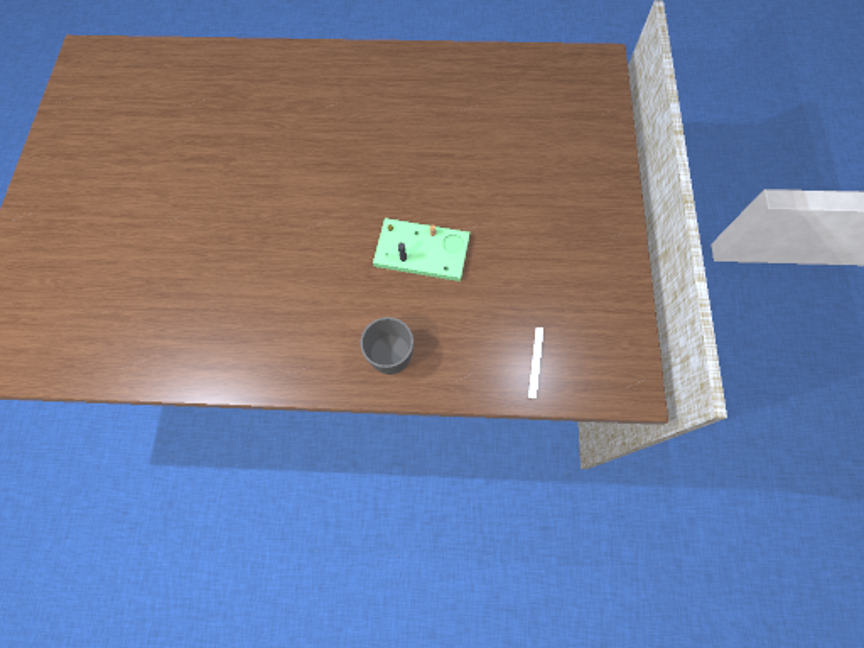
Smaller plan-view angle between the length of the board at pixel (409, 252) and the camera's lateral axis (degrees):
11
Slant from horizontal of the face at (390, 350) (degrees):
0
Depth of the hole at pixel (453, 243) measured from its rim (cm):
0.5
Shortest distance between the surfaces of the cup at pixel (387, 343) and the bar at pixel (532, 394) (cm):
23.2
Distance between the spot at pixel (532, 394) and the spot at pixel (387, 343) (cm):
29.8
